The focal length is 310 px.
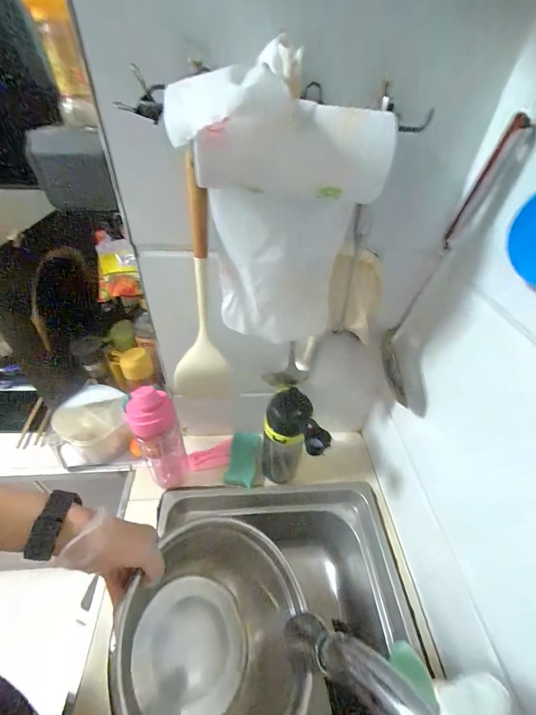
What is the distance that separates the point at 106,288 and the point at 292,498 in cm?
57.3

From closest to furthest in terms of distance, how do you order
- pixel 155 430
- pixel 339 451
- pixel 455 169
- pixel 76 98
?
pixel 76 98 → pixel 455 169 → pixel 155 430 → pixel 339 451

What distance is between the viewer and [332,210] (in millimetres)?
333

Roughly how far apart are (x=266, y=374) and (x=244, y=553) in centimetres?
28.9

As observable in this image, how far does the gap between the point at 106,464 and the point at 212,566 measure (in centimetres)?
33.1

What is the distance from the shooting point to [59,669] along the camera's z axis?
2.293ft

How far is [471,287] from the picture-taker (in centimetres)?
40.9

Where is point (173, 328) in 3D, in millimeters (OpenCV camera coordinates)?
(-163, -51, 536)

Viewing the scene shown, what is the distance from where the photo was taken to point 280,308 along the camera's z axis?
1.446 ft

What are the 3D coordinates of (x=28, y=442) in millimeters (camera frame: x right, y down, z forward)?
(-525, 187, 677)

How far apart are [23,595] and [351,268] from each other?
3.524 ft

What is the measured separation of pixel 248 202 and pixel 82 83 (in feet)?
0.69

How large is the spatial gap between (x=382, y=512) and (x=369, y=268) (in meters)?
0.47

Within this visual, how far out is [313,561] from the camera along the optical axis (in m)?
0.68

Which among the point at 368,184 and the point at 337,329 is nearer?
the point at 368,184

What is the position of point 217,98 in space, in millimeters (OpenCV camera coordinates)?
(-47, -242, 289)

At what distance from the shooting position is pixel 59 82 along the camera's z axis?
12.84 inches

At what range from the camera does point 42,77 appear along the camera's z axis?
319mm

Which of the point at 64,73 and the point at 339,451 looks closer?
the point at 64,73

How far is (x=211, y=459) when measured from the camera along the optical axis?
0.68 metres

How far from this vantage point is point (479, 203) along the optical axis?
1.128 ft

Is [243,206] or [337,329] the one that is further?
[337,329]

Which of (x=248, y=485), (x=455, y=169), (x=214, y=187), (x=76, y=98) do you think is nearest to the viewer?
(x=214, y=187)
